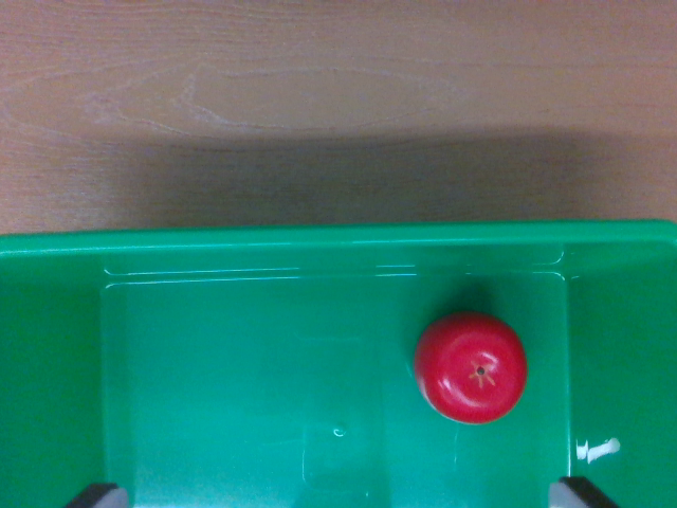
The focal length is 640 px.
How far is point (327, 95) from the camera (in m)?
0.48
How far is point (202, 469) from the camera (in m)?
0.48
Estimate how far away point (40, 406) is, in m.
0.39
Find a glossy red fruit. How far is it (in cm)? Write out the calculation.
Location: (471, 359)
Opposite edges: (415, 367), (526, 367)
Apparent span = 526 - 415 = 111 px
Physical span ≈ 7.2 cm
Depth = focal length * physical span / apparent span = 640 * 7.2 / 111 = 41.5 cm
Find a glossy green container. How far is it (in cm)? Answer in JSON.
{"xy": [226, 367], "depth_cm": 47.9}
